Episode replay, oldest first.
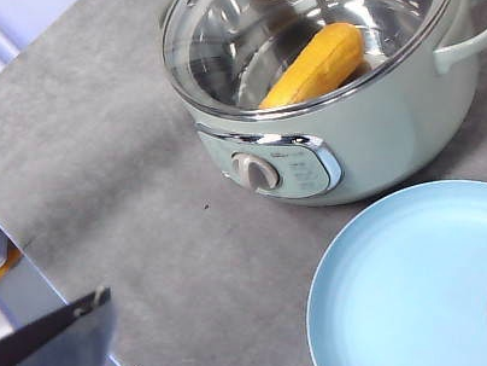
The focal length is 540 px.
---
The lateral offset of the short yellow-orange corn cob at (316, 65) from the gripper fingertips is 0.009 metres right.
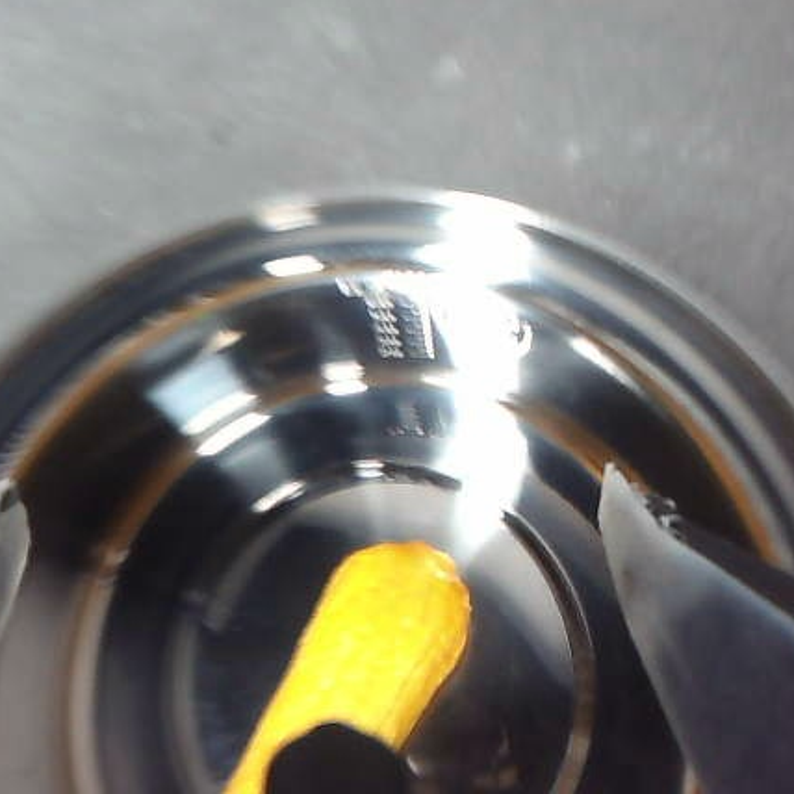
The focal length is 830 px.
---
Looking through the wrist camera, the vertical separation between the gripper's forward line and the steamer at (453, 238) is 0.019 metres up.
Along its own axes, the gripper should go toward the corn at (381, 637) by 0.017 metres right and 0.084 metres down.
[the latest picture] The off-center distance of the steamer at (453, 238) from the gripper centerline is 0.036 metres right.
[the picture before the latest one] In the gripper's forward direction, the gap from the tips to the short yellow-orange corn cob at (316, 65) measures 0.346 metres.
